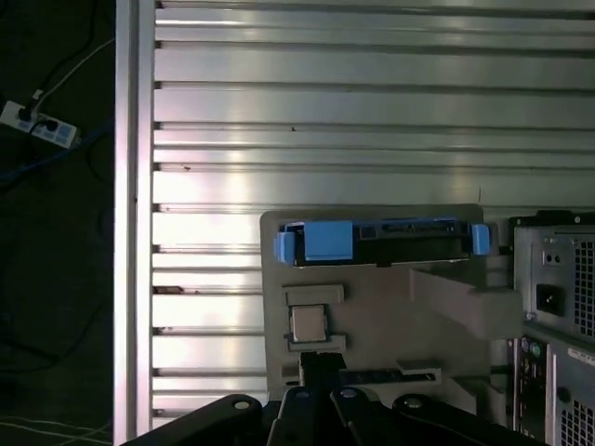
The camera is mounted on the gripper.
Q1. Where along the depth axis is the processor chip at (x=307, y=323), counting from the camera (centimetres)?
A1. around 34.2 centimetres

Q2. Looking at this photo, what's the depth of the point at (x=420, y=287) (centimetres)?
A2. around 33.5 centimetres

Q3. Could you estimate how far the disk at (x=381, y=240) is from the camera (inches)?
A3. around 8.1 inches

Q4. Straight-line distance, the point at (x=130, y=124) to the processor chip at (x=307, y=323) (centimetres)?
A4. around 25.6 centimetres

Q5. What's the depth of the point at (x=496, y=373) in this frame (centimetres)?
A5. around 36.4 centimetres

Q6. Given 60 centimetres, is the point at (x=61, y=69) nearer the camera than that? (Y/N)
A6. N

